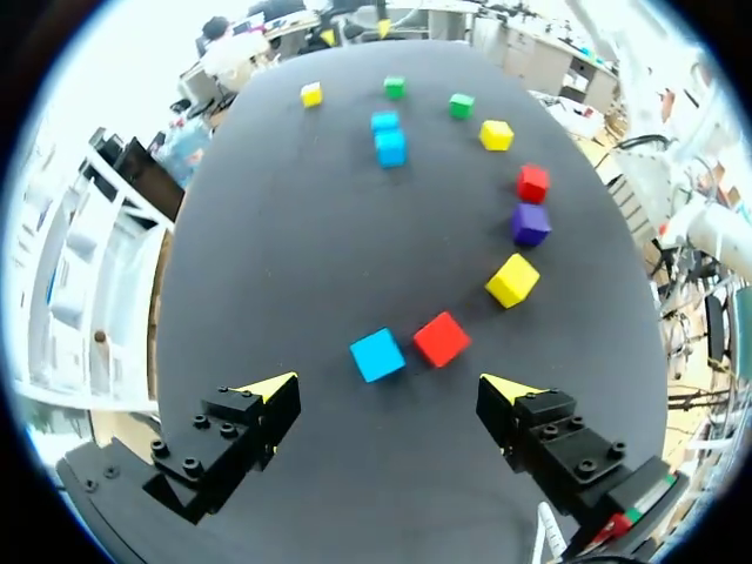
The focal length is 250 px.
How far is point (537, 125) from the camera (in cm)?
30.0
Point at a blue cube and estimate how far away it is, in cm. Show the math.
Pixel: (378, 355)
Endpoints: (356, 366), (397, 345)
Size in the image = sqrt((397 - 356)^2 + (366 - 345)^2) = 46 px
Actual size ≈ 3.3 cm
Depth = focal length * actual size / size in the image = 250 * 3.3 / 46 = 17.9 cm
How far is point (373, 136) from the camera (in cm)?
28.9
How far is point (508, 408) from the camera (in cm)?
7.5
